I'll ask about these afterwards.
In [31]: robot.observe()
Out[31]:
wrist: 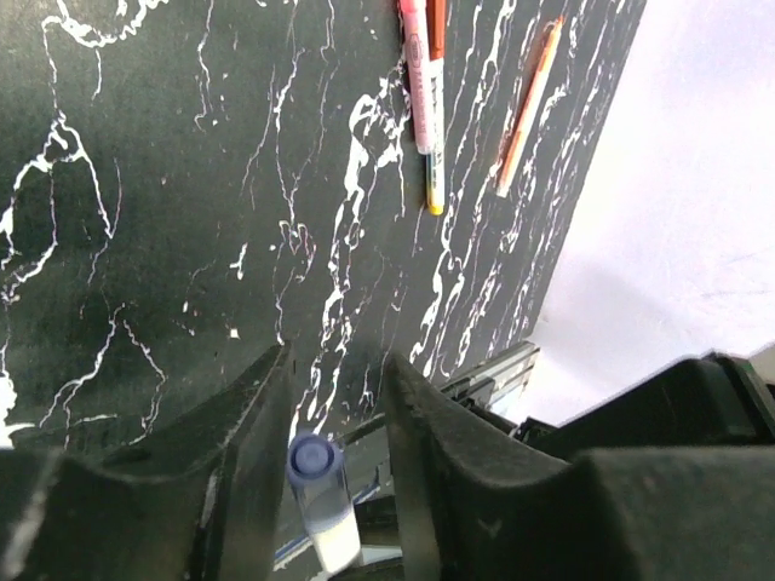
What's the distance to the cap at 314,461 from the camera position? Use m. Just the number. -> 0.116
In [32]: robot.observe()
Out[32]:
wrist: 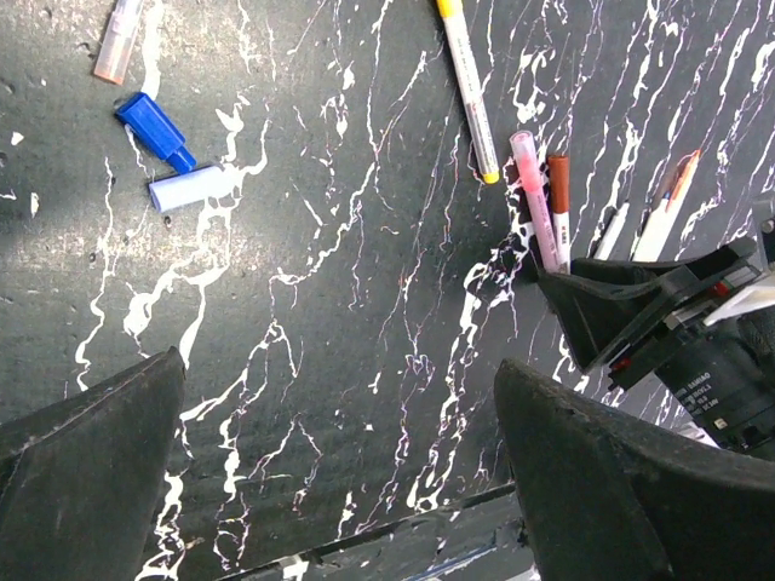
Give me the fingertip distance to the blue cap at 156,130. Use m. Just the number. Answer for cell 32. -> 0.119
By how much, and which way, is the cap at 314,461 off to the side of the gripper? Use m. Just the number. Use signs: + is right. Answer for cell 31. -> -0.004
